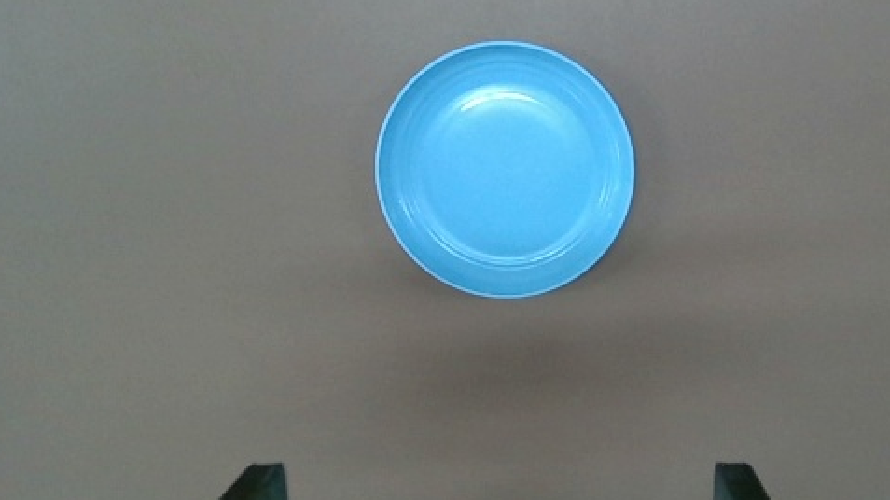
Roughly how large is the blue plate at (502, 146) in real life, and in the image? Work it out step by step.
Physical size ≈ 19.6 cm
Edge pixels: (375, 169), (633, 169)
Apparent size = 633 − 375 = 258 px
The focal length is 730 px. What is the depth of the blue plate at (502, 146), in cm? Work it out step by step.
Distance = focal length × physical size / apparent size = 730 × 19.6 / 258 = 55.5 cm
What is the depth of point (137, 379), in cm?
60.5
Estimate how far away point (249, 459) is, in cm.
61.6
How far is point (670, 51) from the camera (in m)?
0.559
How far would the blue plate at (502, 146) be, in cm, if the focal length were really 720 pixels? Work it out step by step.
Distance = focal length × physical size / apparent size = 720 × 19.6 / 258 = 54.7 cm
